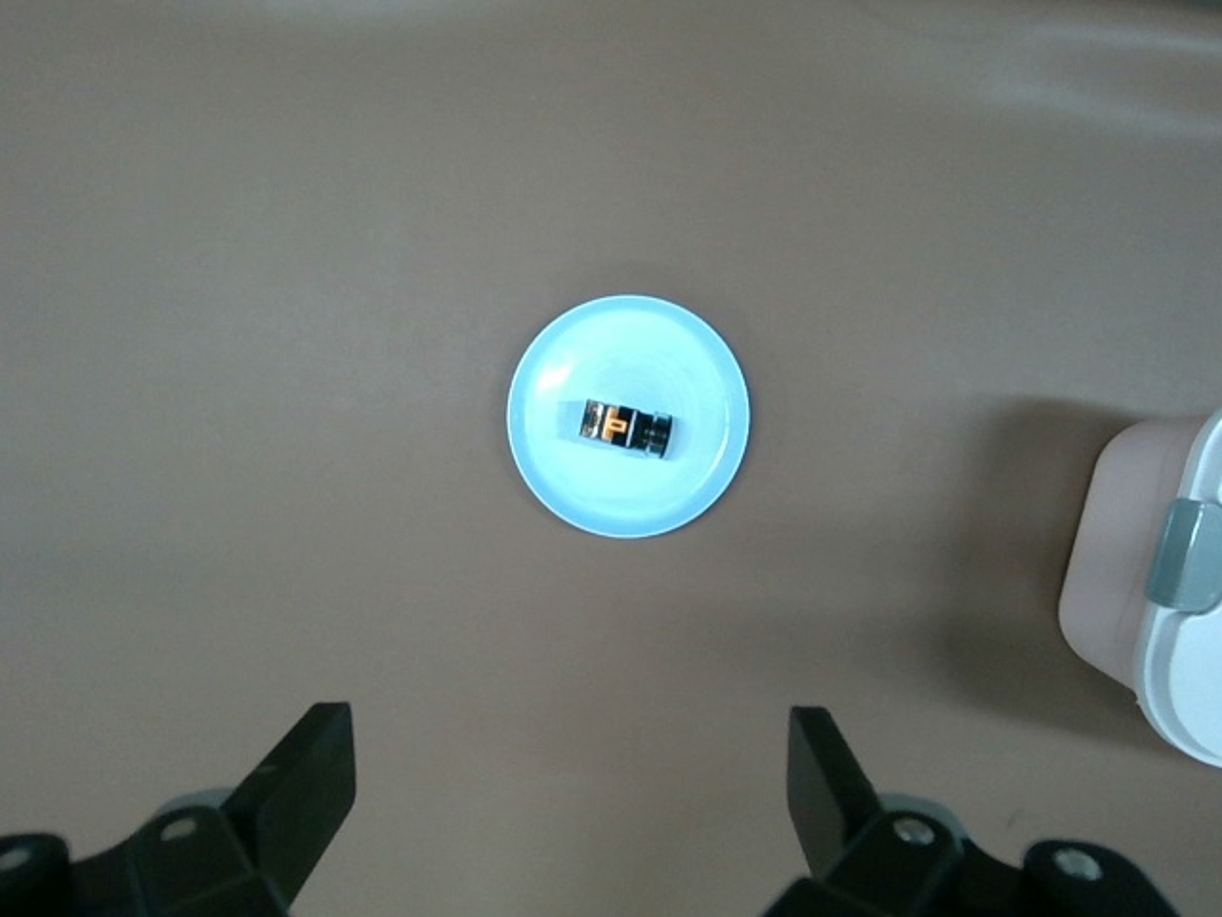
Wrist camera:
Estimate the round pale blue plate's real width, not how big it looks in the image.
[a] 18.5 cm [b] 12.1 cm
a
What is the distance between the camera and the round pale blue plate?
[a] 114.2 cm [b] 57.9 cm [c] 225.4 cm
b
